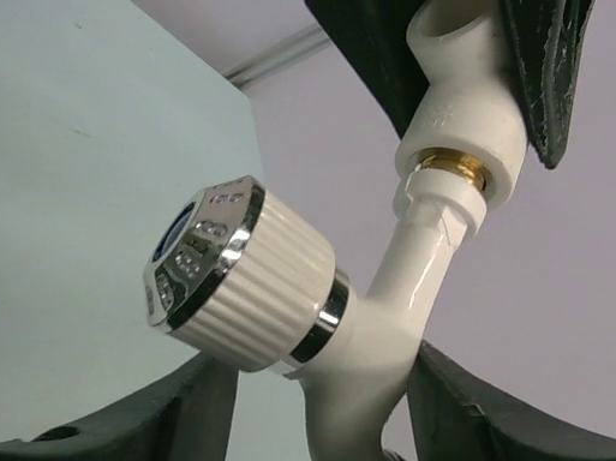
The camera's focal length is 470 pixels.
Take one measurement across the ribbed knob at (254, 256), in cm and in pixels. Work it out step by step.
Actual size ≈ 3.7 cm
Edges: (195, 345), (287, 208)
Size in the image = √((287 - 195)² + (345 - 208)²) = 165 px
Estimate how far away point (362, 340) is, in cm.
11.4
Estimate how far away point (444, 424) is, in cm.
9.8
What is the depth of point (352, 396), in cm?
11.6
